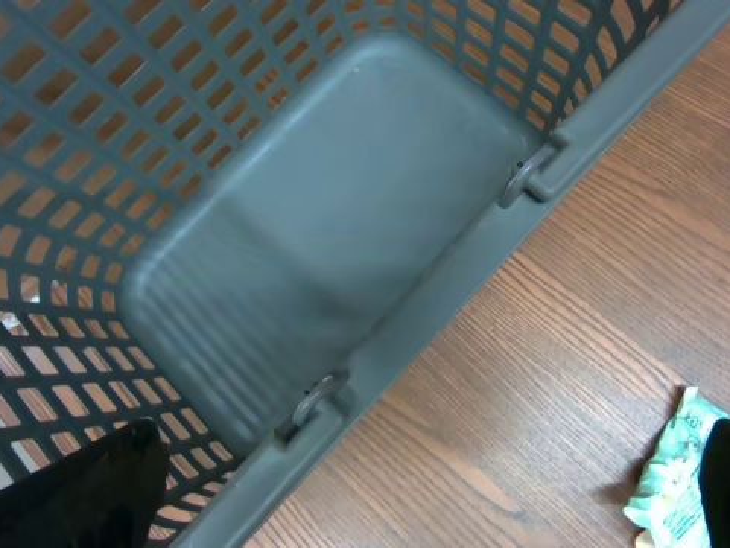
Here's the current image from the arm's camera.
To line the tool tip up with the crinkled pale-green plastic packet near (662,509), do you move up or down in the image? Down
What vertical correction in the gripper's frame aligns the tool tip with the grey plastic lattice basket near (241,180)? Down by 1.9 inches
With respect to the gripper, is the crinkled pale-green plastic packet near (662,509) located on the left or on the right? Right
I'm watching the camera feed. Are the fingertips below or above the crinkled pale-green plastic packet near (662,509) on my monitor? Above
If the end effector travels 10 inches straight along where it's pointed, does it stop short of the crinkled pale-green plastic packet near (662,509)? No
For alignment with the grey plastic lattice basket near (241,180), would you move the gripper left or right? Left
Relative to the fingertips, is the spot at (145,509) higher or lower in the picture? Lower
